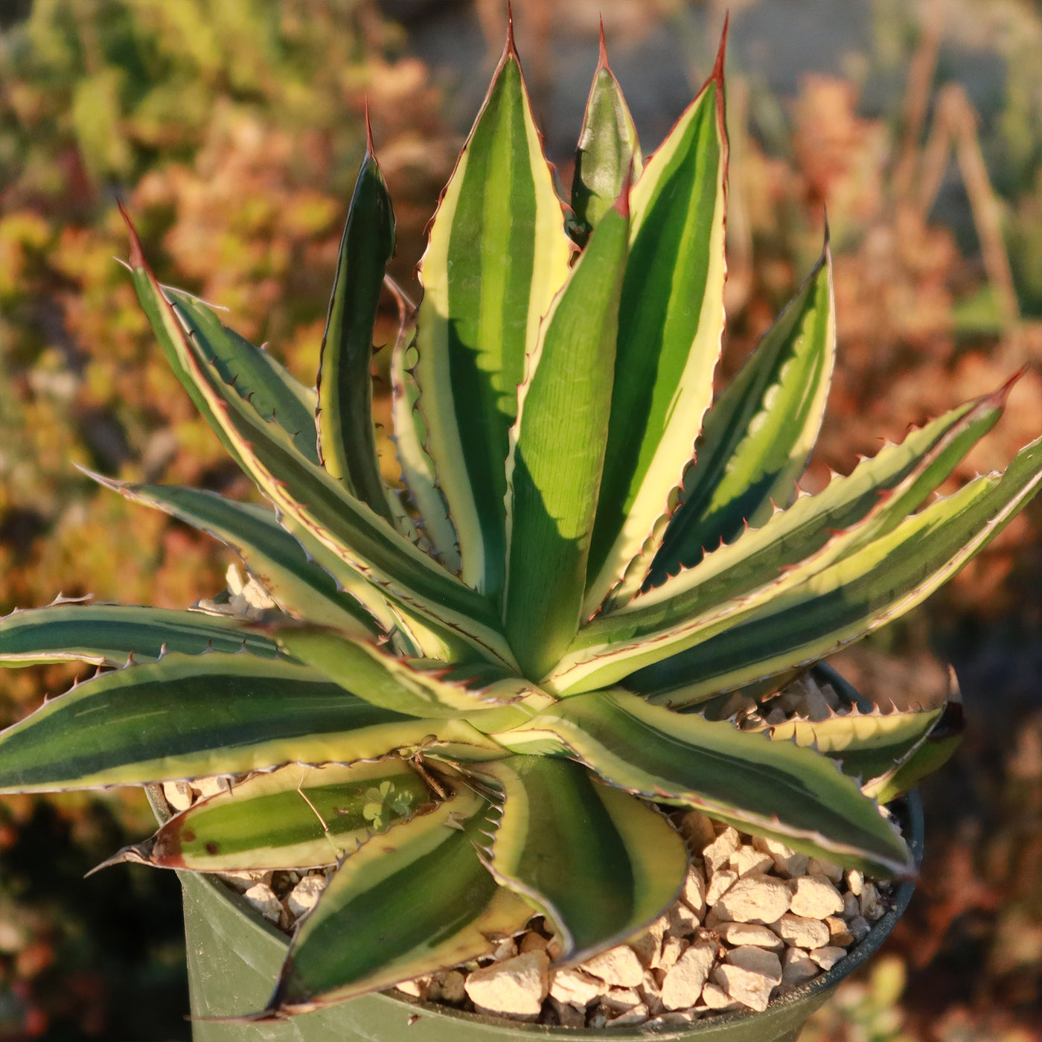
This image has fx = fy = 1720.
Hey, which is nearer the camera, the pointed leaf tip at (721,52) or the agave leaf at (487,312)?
the pointed leaf tip

